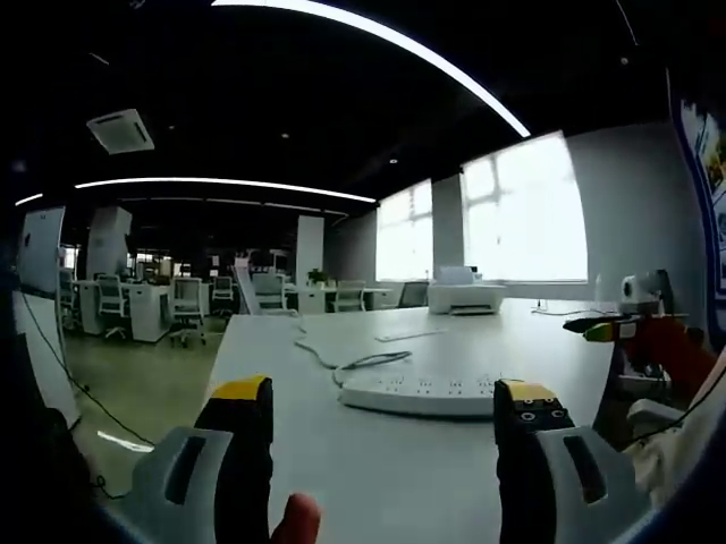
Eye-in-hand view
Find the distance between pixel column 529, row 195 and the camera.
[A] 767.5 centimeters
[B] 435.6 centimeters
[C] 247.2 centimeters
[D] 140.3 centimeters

C

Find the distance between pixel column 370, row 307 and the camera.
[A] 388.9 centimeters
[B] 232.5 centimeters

A

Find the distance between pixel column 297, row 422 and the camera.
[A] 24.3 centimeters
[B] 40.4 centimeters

A

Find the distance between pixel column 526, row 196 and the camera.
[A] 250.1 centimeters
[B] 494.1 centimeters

A

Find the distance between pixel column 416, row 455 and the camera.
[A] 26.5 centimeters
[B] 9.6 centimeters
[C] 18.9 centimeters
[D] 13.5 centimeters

C

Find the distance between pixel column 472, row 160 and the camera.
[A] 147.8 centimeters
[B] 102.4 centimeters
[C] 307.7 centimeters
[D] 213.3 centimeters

C

